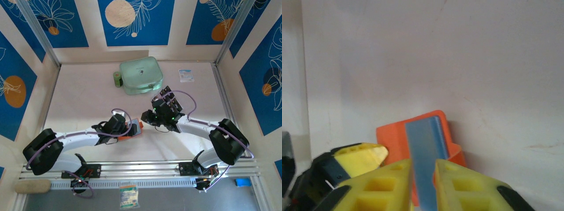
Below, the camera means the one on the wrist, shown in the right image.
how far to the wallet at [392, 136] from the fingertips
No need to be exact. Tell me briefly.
It's 13 centimeters.
